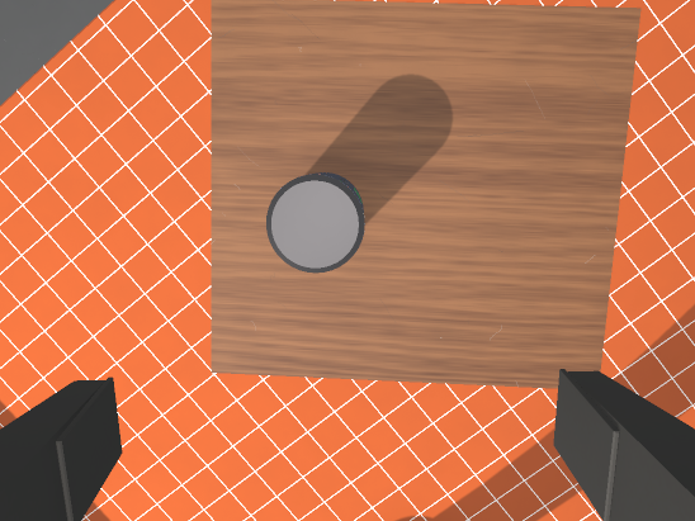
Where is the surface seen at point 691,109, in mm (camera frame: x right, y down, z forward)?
(281, -123, 503)

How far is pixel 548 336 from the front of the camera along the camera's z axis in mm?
535

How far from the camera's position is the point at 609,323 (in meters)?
0.532

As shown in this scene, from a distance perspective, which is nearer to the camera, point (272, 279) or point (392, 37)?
point (392, 37)

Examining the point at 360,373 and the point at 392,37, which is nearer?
the point at 392,37

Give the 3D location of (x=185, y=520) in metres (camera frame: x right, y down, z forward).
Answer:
(-0.153, 0.246, 0.569)

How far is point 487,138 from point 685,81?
0.163 m

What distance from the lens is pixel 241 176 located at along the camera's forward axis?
1.699ft

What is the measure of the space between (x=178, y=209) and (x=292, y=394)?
0.193m

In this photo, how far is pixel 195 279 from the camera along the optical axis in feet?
1.748

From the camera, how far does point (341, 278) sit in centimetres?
53.0

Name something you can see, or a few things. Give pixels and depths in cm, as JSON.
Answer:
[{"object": "can", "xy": [316, 222], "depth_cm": 40.0}]

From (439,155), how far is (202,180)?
0.203 m

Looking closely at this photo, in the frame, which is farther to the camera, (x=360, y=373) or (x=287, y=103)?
(x=360, y=373)

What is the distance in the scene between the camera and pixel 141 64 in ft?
1.658

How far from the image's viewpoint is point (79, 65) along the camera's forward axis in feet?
1.661

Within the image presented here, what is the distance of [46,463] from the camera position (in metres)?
0.091

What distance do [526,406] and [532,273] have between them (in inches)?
4.76
